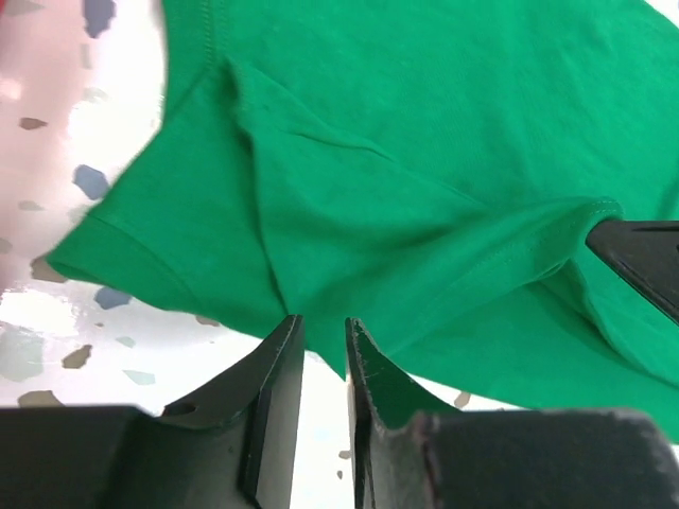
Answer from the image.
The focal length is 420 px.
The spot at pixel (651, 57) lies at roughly 32.5 cm from the camera.
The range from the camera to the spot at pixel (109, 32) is 17.9 cm.
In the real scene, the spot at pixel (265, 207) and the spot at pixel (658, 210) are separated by 33.5 cm, point to point.
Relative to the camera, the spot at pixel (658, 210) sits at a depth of 34.5 cm.
